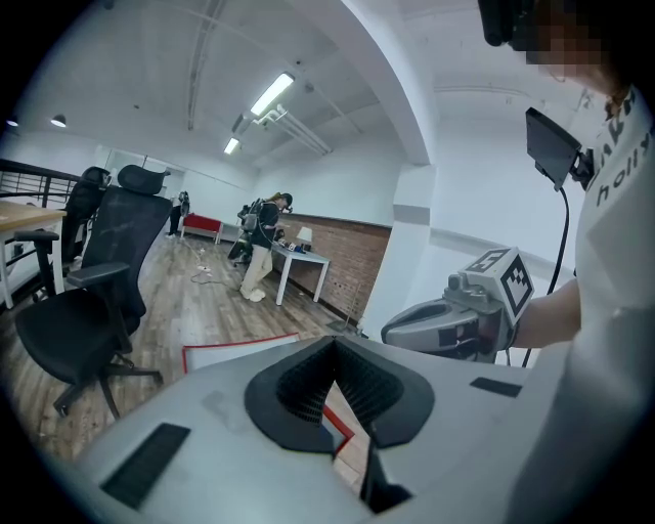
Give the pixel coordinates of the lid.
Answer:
(246,352)

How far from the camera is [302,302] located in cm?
236.9

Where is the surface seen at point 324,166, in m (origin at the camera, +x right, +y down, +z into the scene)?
(-0.122, -1.873, 2.769)

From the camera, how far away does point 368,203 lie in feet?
6.82

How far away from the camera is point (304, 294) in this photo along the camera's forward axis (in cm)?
273.1

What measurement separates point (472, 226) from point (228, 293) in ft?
9.71

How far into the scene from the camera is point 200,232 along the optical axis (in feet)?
13.56

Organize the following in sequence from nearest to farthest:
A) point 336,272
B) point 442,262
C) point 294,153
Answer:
point 442,262, point 336,272, point 294,153

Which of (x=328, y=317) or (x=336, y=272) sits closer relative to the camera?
(x=328, y=317)

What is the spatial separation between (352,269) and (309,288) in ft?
3.00

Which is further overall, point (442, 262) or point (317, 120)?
point (317, 120)

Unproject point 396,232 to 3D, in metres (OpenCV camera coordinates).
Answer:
(0.754, -0.332, 1.700)

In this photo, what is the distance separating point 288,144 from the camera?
10.707ft

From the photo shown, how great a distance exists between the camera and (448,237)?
4.791ft

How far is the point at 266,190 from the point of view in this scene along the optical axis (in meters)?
4.31

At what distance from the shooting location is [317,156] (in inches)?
116.47

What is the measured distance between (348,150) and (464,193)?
204.4 centimetres

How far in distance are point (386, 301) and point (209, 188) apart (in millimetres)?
6085
